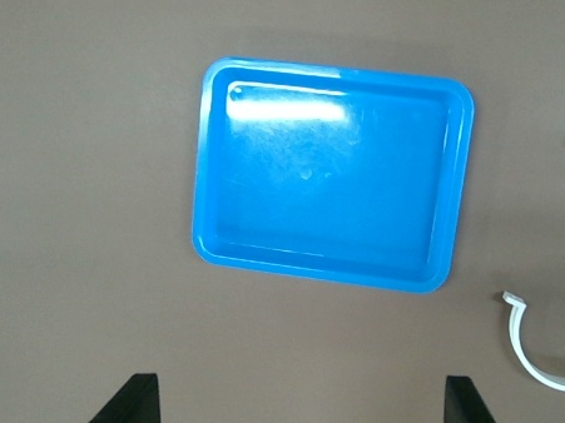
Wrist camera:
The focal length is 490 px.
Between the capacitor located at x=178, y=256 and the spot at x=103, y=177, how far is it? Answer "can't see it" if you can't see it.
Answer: can't see it
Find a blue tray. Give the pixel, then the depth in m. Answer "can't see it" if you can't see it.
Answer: x=331, y=272, 0.617 meters
